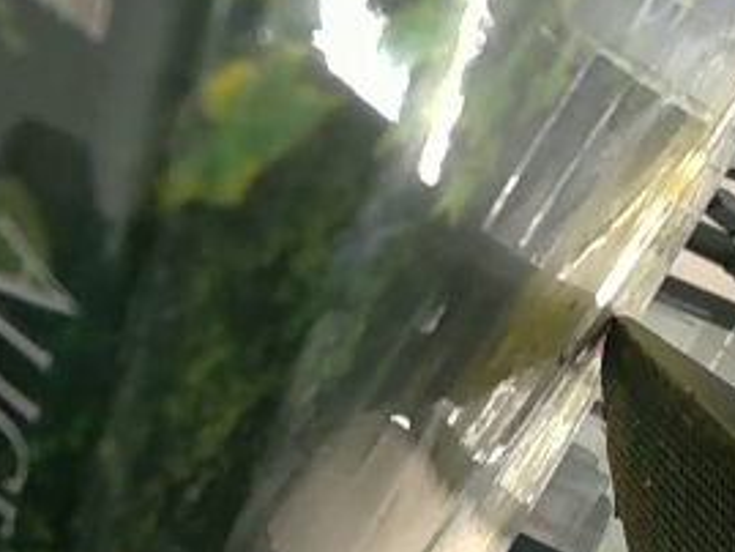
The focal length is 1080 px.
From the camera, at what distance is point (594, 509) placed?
440.9 centimetres

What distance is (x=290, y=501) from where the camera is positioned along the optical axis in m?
0.080

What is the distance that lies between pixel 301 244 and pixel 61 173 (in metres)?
0.015

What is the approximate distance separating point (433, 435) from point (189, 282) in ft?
0.169

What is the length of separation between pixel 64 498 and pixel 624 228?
79mm

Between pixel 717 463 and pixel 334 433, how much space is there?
0.038 meters

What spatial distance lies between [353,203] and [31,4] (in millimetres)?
22

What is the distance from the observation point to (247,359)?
0.208 ft

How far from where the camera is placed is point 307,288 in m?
0.064

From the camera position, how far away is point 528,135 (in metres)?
0.079

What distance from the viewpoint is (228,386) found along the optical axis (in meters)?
0.063

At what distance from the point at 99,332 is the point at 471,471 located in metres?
0.077

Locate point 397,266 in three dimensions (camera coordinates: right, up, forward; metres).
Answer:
(0.002, 0.001, 0.072)

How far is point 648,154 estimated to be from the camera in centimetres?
11.4

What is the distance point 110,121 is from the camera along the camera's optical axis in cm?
4.9

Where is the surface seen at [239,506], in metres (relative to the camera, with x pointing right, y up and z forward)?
(-0.009, -0.015, 0.073)

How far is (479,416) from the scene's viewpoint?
4.49 inches

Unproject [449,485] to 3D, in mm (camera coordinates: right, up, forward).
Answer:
(9, -23, 120)
